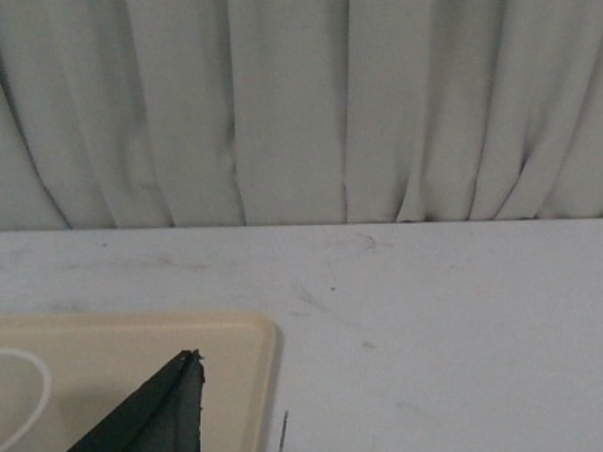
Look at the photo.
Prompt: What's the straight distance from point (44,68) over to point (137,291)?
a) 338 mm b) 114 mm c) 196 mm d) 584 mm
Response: c

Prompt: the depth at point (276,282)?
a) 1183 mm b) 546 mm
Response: b

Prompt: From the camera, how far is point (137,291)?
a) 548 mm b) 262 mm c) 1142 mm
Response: a

